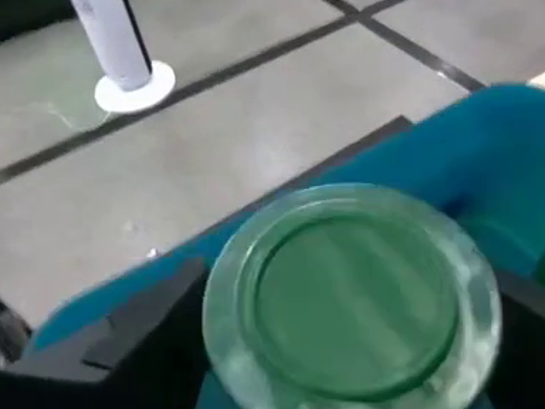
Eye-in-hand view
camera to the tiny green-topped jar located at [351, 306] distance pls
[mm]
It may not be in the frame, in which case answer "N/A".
75 mm.
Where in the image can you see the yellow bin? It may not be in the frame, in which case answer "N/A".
N/A
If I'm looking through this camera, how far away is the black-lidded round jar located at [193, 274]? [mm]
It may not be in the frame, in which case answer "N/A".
N/A
